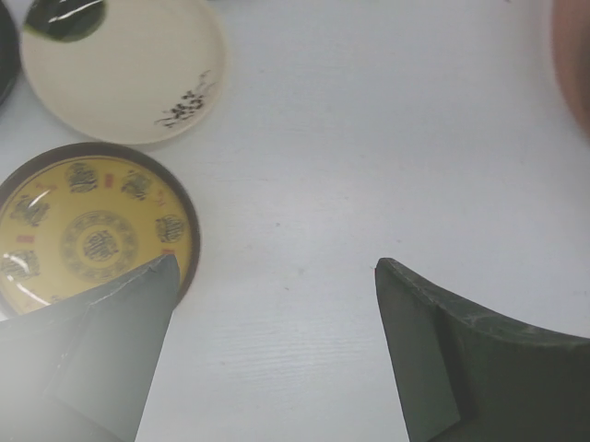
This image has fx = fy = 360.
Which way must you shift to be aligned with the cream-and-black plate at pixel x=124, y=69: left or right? Left
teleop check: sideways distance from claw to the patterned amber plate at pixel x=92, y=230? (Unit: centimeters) Left by 14.7 centimetres
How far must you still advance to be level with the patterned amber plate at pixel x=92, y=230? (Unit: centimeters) 9.0 centimetres
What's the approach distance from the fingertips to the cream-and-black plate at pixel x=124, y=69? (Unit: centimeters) 20.2 centimetres
